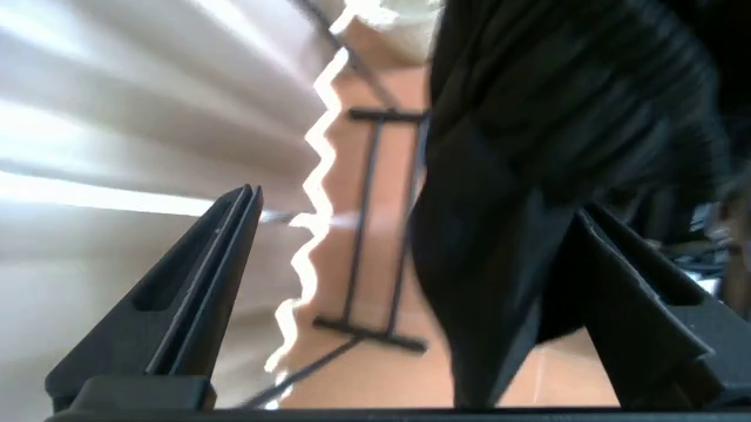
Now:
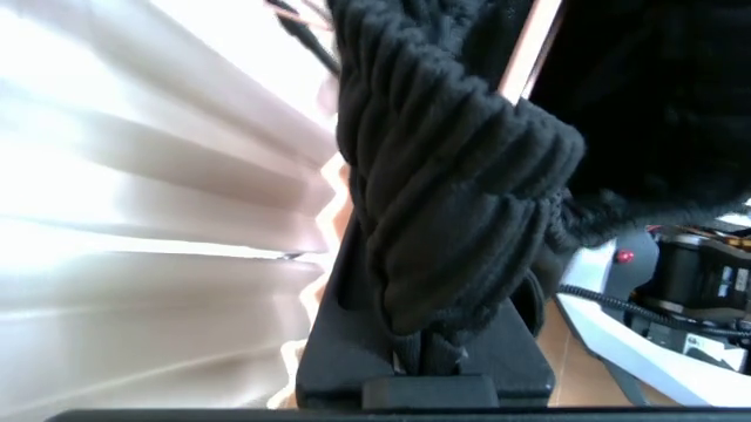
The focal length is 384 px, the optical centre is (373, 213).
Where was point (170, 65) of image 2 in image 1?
[144, 19]
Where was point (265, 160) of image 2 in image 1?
[248, 121]
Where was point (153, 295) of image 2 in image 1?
[145, 256]
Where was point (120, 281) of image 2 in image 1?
[111, 241]
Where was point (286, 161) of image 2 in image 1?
[269, 123]
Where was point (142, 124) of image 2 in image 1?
[120, 82]
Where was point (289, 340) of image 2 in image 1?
[286, 299]
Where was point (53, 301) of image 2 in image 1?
[46, 260]
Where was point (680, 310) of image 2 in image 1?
[652, 245]
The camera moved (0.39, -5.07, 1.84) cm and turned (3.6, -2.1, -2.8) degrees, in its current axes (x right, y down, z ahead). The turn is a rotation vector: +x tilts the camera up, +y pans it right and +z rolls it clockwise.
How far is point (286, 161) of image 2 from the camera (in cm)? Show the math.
Match in image 1: (269, 123)
Lens distortion: small
With the camera's turn undone = (269, 123) rotated by (-3.6, 2.1, 2.8) degrees = (289, 144)
Shift in y = 144 − 161 = -17 px
Pixels from centre = 144 − 213 = -69 px
Depth = (focal length × move down − pixels from centre × move ahead) / shift = (384 × (-5.07) − (-69) × 1.84) / (-17) = (-1946.88 − (-126.96)) / (-17) = -1819.92 / (-17) = 107.1 cm
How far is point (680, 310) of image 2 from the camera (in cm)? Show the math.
Match in image 1: (652, 245)
Lens distortion: small
With the camera's turn undone = (652, 245) rotated by (-3.6, 2.1, 2.8) degrees = (674, 285)
Shift in y = 285 − 310 = -25 px
Pixels from centre = 285 − 213 = 72 px
Depth = (focal length × move down − pixels from centre × move ahead) / shift = (384 × (-5.07) − 72 × 1.84) / (-25) = (-1946.88 − 132.48) / (-25) = -2079.36 / (-25) = 83.2 cm
